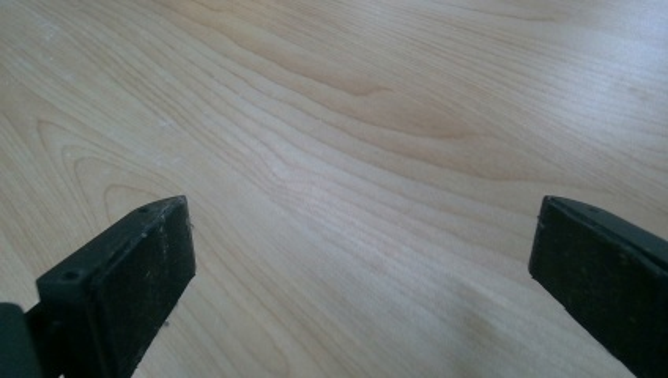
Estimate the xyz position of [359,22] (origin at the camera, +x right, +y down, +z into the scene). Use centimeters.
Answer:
(1.6, -10.3, 21.1)

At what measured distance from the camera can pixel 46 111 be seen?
0.665ft

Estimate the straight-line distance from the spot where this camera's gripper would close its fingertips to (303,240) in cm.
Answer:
4.2

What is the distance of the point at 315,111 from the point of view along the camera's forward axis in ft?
0.589

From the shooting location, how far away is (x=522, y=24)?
19.5 centimetres

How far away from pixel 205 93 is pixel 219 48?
0.127 ft

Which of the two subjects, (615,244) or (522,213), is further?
(522,213)

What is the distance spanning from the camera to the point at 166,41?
0.223 m

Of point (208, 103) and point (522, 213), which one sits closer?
point (522, 213)

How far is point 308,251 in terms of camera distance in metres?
0.142

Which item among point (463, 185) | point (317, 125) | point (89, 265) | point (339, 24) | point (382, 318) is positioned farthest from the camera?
point (339, 24)

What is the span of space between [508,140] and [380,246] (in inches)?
3.10

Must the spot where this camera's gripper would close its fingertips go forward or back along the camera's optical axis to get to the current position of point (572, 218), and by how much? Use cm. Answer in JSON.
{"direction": "back", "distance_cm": 3.5}

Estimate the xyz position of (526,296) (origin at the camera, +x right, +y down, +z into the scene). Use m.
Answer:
(0.071, 0.040, 0.125)

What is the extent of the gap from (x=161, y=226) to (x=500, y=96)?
0.164 m

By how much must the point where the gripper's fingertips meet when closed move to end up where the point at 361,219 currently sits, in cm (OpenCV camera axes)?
(0.3, 0.7, 3.5)

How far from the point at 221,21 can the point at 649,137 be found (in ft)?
0.804

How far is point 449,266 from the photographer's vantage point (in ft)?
0.436

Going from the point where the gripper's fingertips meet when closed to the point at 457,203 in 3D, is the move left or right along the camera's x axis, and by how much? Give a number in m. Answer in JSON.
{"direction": "right", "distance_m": 0.044}

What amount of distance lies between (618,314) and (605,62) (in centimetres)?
16.3

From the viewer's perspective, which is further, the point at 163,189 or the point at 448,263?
the point at 163,189

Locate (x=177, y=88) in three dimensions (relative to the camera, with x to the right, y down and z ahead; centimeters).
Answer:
(-9.1, -5.8, 20.0)

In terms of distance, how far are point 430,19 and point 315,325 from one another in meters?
0.184

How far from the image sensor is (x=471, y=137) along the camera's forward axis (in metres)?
0.161

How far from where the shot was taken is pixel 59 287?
5.5 centimetres

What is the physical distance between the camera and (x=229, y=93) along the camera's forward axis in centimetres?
19.3

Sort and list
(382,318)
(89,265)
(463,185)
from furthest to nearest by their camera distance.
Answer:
(463,185) > (382,318) > (89,265)
